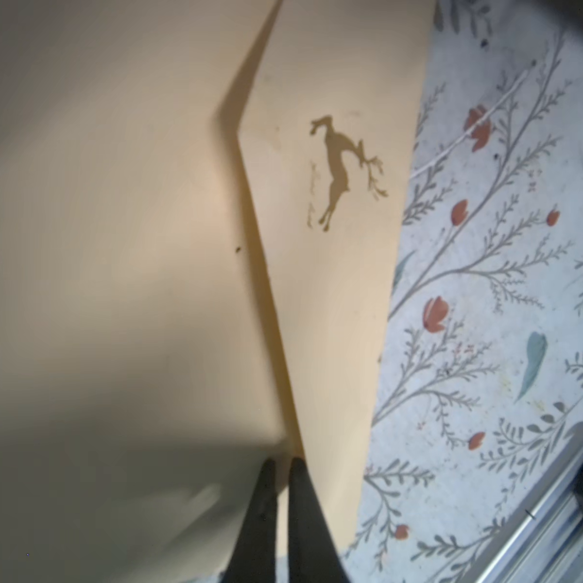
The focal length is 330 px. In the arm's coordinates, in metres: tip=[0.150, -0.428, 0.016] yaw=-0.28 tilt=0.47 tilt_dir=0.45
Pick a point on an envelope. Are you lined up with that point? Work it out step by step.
Envelope: at (70, 195)
Going straight down, the gripper lands at: (276, 474)
Gap right in the image ≈ -0.045 m
Gap up in the image ≈ 0.072 m
Image right, in the arm's axes = (cos(yaw), sin(yaw)) = (cos(-0.28), sin(-0.28)) = (0.961, -0.276)
Image up, in the arm's axes = (-sin(yaw), cos(yaw)) = (0.276, 0.961)
Move = gap right · image right + gap up · image up = -0.045 · (0.961, -0.276) + 0.072 · (0.276, 0.961) = (-0.023, 0.082) m
Target = tip + move = (0.150, -0.428) + (-0.023, 0.082) = (0.127, -0.346) m
Length of the move = √((-0.023)² + 0.082²) = 0.085 m
Lined up (within 0.02 m)? 0.085 ≥ 0.02, so no
